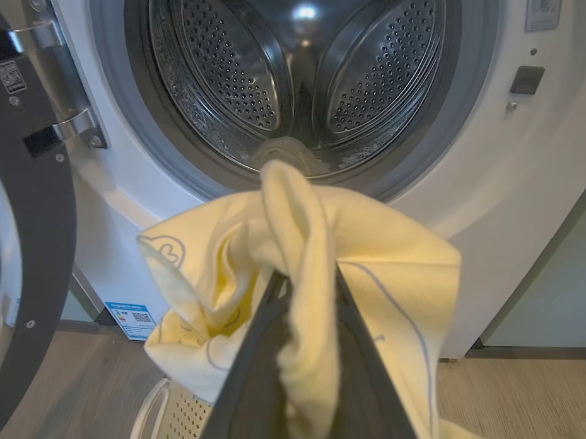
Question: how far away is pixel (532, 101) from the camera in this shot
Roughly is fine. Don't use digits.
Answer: twenty-five centimetres

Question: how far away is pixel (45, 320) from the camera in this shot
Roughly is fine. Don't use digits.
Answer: twenty-nine centimetres

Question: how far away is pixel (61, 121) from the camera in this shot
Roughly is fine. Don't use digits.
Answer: twenty-eight centimetres

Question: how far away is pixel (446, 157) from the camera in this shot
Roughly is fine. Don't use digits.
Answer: thirty centimetres

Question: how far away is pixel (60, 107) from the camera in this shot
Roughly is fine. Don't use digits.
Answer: twenty-seven centimetres

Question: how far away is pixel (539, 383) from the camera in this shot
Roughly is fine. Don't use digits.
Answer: fifty-one centimetres

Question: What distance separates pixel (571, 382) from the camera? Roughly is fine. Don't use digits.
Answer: fifty-one centimetres

